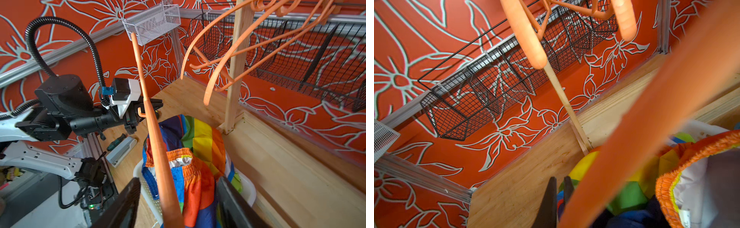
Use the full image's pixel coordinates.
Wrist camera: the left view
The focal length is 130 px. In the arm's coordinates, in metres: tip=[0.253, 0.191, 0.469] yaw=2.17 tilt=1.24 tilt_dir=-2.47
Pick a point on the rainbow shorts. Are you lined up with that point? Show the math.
Rainbow shorts: at (202, 150)
Spot straight below the gripper: (180, 184)
Gap right in the image ≈ 0.014 m
Gap up in the image ≈ 0.184 m
Image right, in the arm's axes = (cos(yaw), sin(yaw)) = (cos(2.17), sin(2.17)) = (-0.564, 0.826)
Image up, in the arm's axes = (-sin(yaw), cos(yaw)) = (-0.826, -0.564)
Move = gap right * image right + gap up * image up = 0.014 * (-0.564, 0.826) + 0.184 * (-0.826, -0.564) = (-0.160, -0.092) m
Target = tip + move = (0.253, 0.191) + (-0.160, -0.092) = (0.093, 0.099) m
Length of the move = sqrt((-0.160)^2 + (-0.092)^2) = 0.185 m
Lined up (within 0.02 m)? 0.185 >= 0.02, so no
